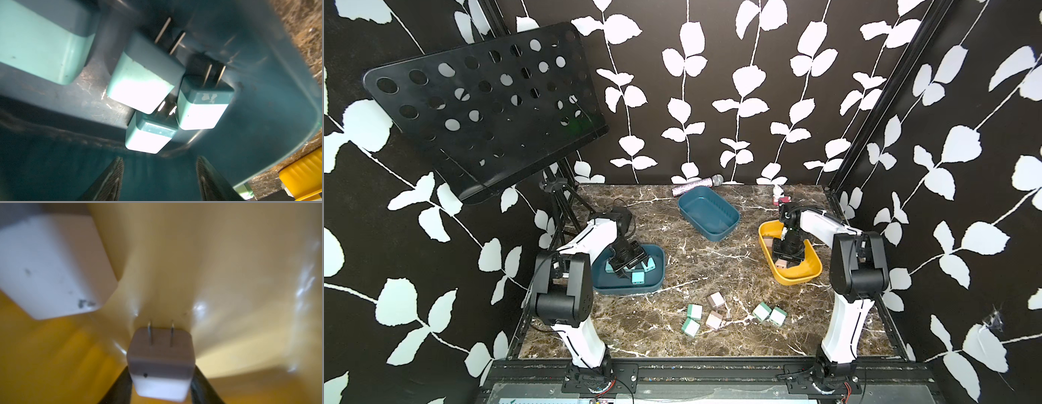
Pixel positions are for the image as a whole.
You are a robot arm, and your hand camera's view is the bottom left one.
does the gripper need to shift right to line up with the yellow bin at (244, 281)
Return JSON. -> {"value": true}
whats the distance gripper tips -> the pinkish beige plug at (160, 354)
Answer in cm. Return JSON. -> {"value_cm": 3}
